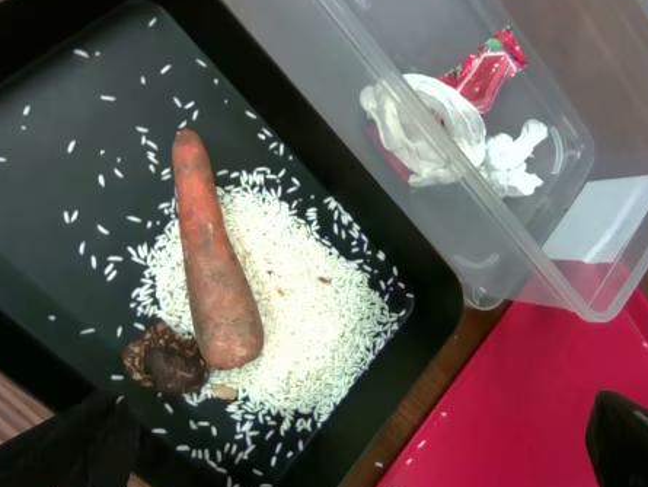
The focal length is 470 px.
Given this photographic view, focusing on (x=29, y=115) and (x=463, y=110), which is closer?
(x=29, y=115)

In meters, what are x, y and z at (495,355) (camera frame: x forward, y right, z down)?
(0.334, 0.125, 0.081)

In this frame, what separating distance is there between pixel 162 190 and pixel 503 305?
9.63 inches

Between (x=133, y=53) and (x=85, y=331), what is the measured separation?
14.7cm

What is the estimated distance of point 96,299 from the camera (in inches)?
9.69

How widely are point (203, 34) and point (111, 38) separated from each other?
0.153ft

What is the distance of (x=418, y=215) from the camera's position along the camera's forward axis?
1.001 feet

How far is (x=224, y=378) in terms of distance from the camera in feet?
0.870

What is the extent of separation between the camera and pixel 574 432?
0.356 metres

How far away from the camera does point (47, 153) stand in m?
0.243

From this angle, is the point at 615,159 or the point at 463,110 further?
the point at 615,159

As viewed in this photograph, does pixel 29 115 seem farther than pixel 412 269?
No

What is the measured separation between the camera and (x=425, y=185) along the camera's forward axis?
0.937ft

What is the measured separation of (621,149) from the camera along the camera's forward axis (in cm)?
33.5

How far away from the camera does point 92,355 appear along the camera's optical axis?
0.801 feet

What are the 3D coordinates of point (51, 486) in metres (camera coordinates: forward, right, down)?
(0.075, -0.042, 0.037)

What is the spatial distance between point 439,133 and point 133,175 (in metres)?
0.159

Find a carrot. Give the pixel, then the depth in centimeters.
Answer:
(208, 261), 23.9 centimeters
